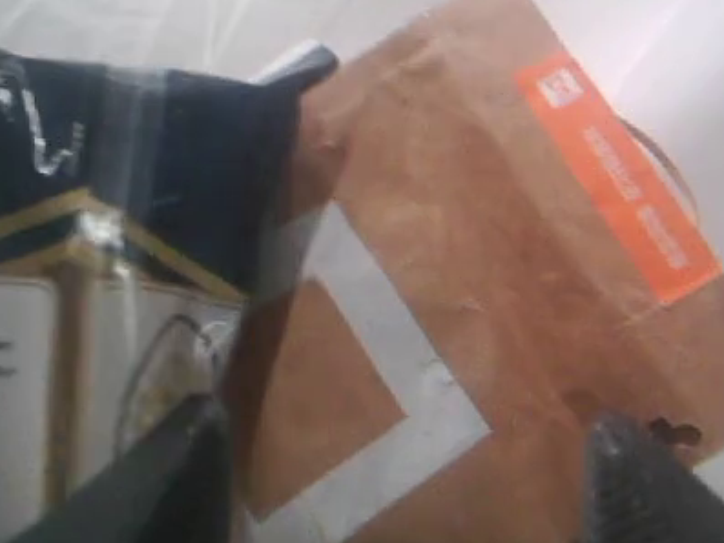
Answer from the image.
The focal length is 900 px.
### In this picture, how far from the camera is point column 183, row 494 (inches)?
about 3.8 inches

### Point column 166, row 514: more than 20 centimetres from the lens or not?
nope

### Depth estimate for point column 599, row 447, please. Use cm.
about 11.1 centimetres

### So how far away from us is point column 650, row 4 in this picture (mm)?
about 424 millimetres

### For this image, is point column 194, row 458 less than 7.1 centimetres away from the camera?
nope

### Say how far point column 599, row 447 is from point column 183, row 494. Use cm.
about 5.0 centimetres

